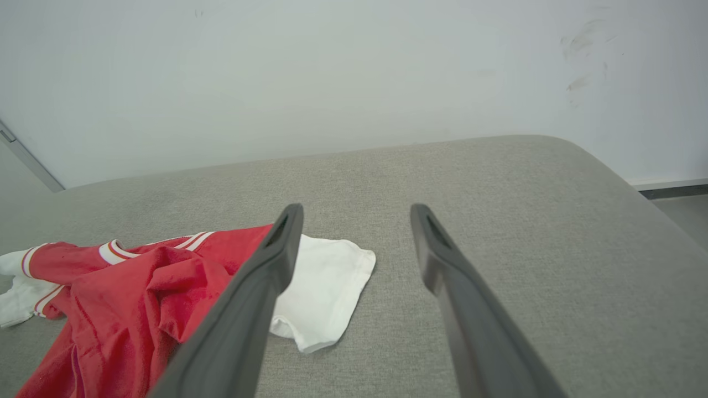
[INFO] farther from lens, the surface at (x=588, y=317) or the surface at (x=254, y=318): the surface at (x=588, y=317)
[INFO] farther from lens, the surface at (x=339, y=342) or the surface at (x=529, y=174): the surface at (x=529, y=174)
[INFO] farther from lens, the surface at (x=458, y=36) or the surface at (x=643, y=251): the surface at (x=458, y=36)
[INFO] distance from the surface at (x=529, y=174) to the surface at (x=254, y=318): 41cm
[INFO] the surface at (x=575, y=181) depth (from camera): 35cm
